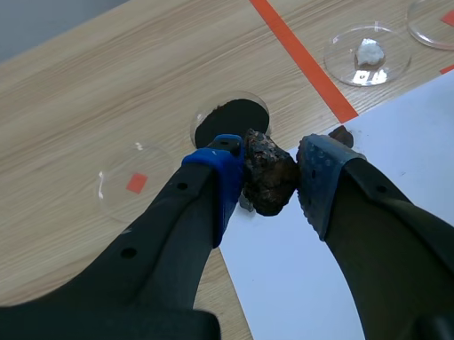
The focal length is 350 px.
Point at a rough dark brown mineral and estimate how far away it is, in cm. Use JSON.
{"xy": [271, 171], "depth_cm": 14.2}
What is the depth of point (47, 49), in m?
0.55
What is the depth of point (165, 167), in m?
0.38
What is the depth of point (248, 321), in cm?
27.6
